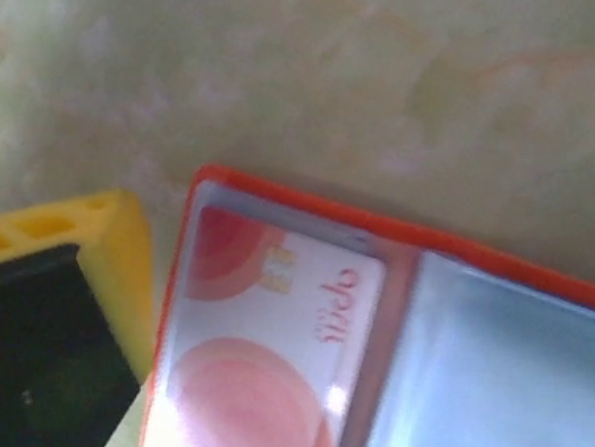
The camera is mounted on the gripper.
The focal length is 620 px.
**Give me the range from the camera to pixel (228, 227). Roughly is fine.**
About 7 in.

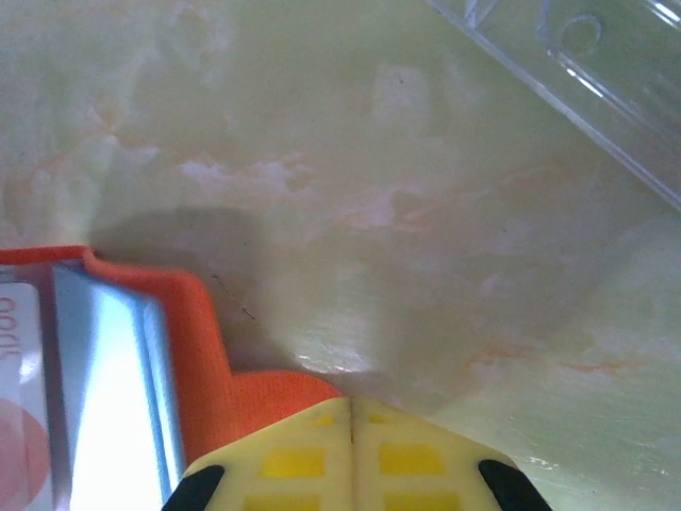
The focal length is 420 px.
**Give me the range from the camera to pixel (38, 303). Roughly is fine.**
About 5 in.

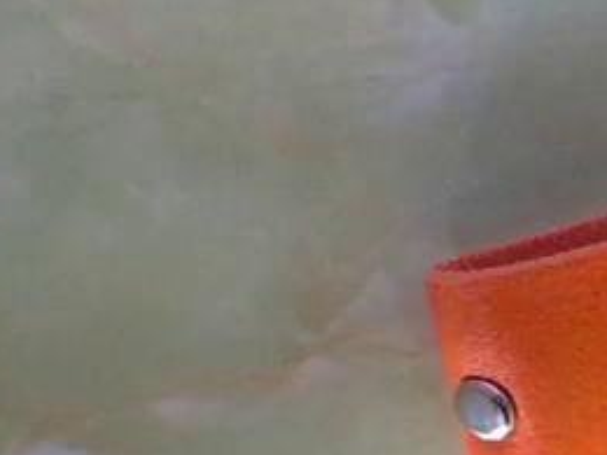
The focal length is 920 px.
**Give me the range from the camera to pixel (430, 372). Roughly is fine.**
About 4 in.

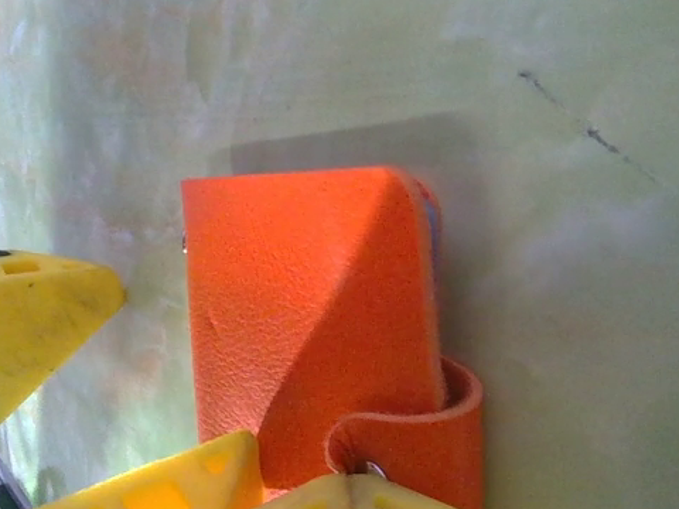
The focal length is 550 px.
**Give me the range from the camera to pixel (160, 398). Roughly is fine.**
About 7 in.

